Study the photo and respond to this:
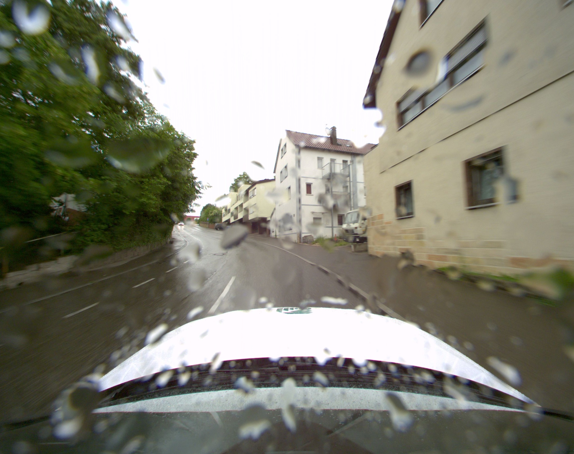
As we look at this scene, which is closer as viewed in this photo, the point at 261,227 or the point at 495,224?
the point at 495,224

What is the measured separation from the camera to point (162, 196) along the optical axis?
1351 centimetres

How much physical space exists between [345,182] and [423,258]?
50.6ft

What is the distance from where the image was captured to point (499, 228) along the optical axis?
4741 mm

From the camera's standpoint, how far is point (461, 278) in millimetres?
5252

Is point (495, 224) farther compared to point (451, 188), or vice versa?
point (451, 188)

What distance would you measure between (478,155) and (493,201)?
116 centimetres

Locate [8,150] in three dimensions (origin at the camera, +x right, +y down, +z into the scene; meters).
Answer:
(-5.94, -1.56, 4.52)

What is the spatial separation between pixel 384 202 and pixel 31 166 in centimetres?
1057

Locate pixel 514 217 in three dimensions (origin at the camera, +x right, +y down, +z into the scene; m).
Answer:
(4.66, -0.18, 4.47)

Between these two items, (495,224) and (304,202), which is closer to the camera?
(495,224)

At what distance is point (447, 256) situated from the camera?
593 cm

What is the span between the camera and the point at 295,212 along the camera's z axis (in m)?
19.5

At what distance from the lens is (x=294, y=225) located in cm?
1979

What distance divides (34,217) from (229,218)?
4722 centimetres

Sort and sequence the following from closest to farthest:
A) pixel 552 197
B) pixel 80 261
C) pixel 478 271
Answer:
pixel 552 197
pixel 478 271
pixel 80 261

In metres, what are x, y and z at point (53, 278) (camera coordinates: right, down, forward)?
(-7.46, 1.64, 6.75)

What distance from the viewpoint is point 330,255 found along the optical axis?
11.3 meters

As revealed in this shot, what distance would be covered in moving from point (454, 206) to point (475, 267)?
1610mm

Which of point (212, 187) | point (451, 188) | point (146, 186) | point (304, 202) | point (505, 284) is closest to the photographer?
point (505, 284)

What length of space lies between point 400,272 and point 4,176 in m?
10.7

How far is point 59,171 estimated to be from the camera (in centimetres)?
577

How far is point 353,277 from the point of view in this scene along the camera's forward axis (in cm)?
612
